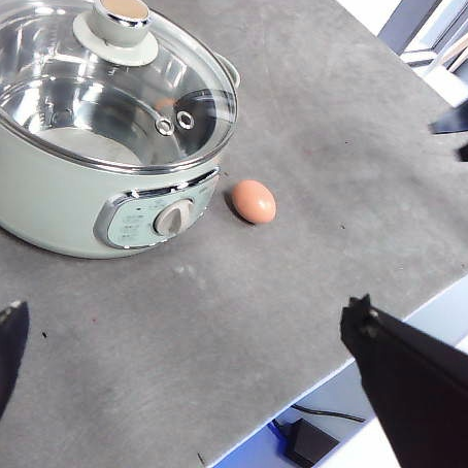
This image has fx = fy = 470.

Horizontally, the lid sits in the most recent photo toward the left.
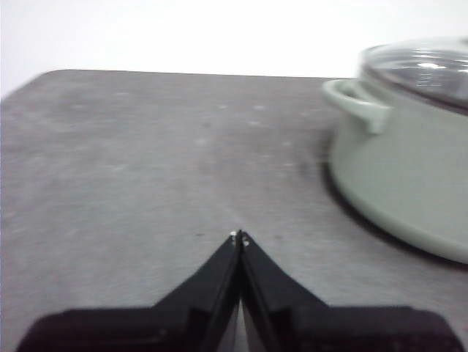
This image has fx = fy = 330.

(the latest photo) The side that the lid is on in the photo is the right.
